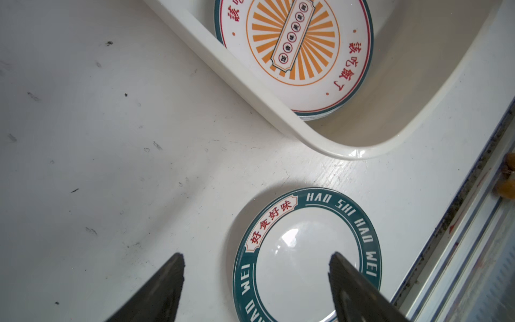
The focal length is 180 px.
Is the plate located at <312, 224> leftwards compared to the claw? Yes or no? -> No
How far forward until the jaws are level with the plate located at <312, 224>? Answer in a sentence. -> In the gripper's forward direction, the gap from the tips to the plate located at <312, 224> measures 0.098 m.
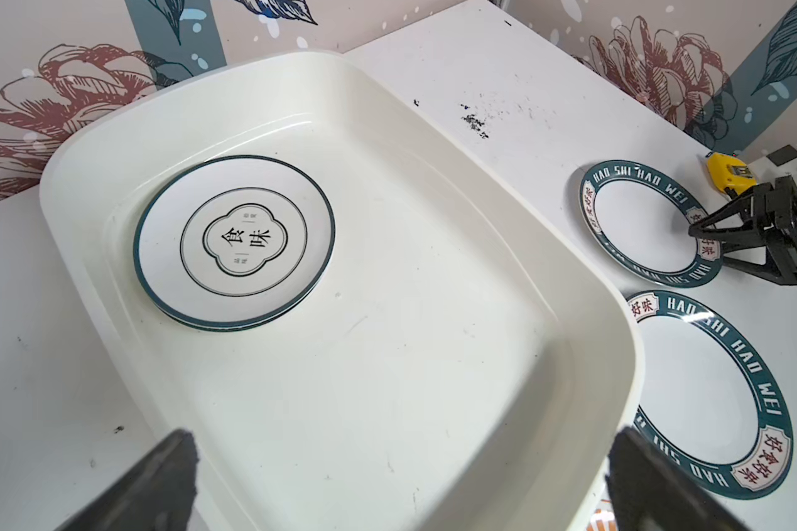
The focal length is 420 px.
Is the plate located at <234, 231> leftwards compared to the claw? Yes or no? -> Yes
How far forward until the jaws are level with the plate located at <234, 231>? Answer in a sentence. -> In the gripper's forward direction, the gap from the tips to the plate located at <234, 231> measures 0.296 m.
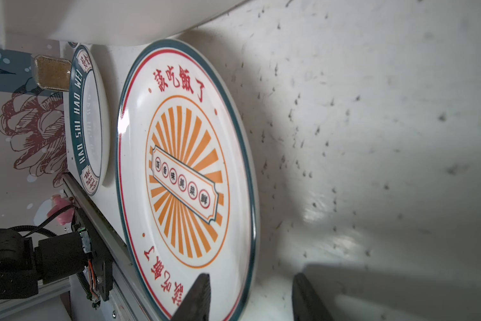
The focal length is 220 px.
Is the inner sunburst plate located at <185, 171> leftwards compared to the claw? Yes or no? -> Yes
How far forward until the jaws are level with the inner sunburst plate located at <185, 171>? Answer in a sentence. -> In the gripper's forward direction, the gap from the tips to the inner sunburst plate located at <185, 171> measures 0.066 m.
